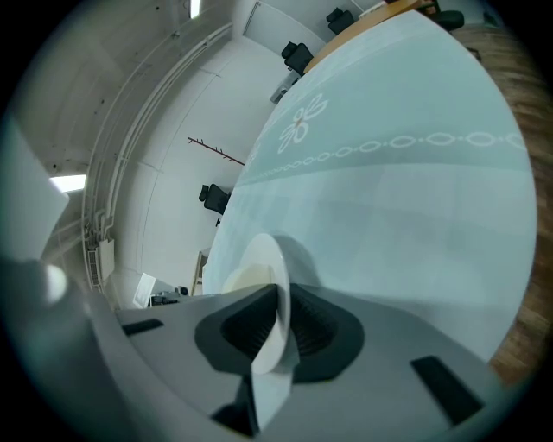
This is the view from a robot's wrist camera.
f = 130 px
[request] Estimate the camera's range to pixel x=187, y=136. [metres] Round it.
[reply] Roughly 2.01 metres from the viewpoint.
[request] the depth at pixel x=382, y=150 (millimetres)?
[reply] 78 millimetres.
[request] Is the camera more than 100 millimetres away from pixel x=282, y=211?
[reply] Yes
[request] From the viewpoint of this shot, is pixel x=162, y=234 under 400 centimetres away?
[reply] Yes
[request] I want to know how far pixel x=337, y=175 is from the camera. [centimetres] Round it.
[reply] It's roughly 11 centimetres from the lens.
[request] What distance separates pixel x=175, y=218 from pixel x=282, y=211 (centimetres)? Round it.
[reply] About 305 centimetres, straight-line.
